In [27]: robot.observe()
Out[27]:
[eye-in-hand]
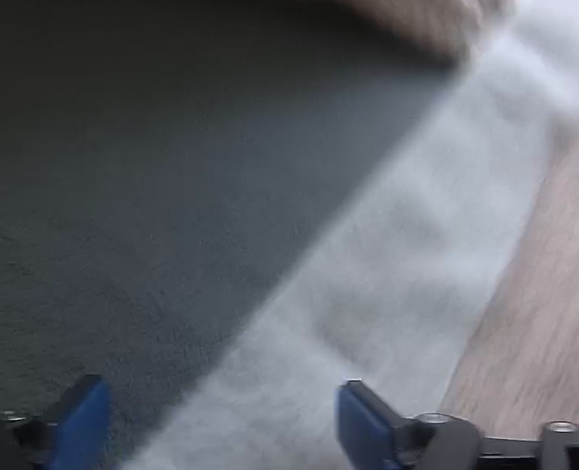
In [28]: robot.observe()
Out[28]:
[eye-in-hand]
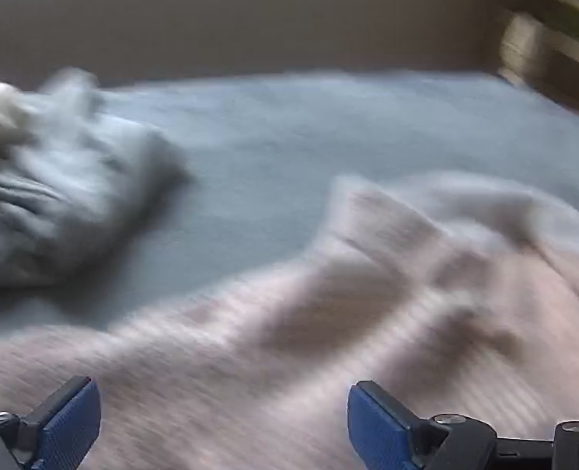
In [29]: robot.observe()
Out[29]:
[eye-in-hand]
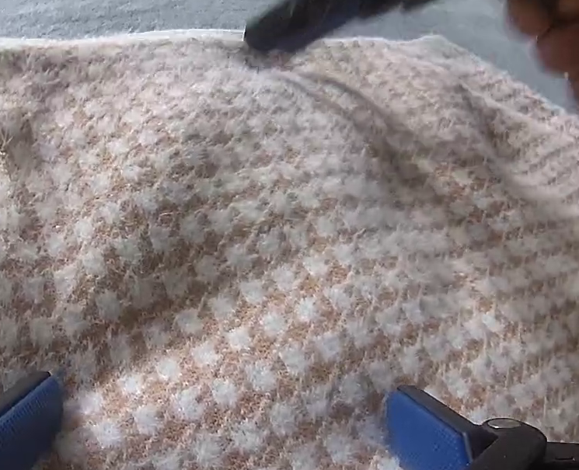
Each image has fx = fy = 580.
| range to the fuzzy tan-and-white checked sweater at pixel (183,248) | 17.5 centimetres |
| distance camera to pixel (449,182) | 24.5 centimetres |
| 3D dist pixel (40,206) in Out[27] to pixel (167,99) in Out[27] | 7.9 centimetres |
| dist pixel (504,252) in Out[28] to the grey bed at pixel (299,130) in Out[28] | 33.5 centimetres |
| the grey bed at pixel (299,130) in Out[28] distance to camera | 77.4 centimetres |
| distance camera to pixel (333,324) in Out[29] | 16.7 centimetres |
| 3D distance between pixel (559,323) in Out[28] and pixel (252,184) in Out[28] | 35.4 centimetres |
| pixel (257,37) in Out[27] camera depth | 29.3 centimetres |
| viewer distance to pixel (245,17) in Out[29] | 44.7 centimetres |
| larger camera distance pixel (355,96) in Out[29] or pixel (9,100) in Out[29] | Pixel (355,96) in Out[29] |
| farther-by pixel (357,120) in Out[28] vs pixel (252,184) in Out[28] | 18.3 centimetres |
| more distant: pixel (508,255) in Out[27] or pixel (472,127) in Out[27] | Pixel (472,127) in Out[27] |
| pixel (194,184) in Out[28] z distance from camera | 63.1 centimetres |
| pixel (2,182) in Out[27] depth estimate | 19.4 centimetres |
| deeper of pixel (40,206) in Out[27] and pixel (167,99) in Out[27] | Pixel (167,99) in Out[27] |
